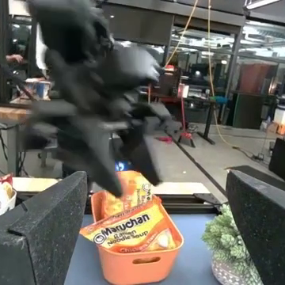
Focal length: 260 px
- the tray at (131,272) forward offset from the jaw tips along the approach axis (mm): 216
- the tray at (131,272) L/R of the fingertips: left
